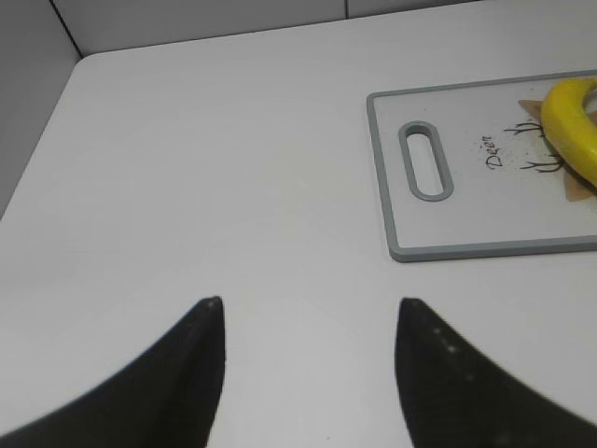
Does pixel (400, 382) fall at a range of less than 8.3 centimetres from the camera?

No.

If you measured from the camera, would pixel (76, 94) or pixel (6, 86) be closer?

From the camera's viewpoint, the closer of pixel (76, 94) and pixel (6, 86) is pixel (6, 86).

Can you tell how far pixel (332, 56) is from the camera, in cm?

From the lens, pixel (332, 56) is about 60.2 centimetres away.

